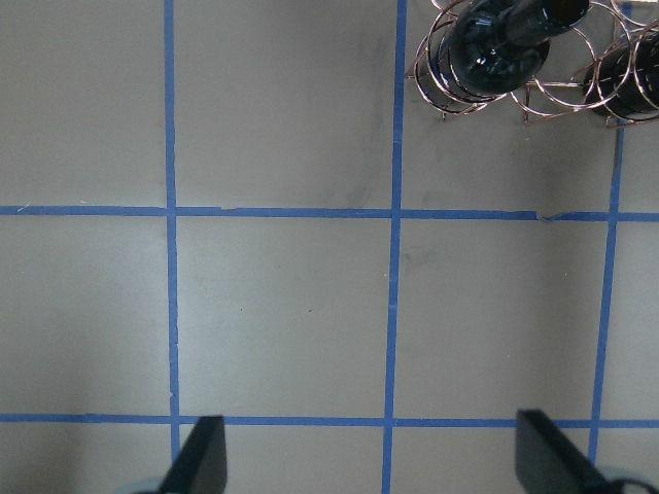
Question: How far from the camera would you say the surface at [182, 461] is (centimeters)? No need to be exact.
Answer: 12 cm.

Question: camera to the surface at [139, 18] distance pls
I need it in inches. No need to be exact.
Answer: 19 in.

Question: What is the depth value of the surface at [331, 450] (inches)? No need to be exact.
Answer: 22 in.

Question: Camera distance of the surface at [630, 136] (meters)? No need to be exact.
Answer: 0.51 m.

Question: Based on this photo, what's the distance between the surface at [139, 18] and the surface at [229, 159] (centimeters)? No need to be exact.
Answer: 17 cm.

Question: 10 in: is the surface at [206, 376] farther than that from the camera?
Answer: Yes.

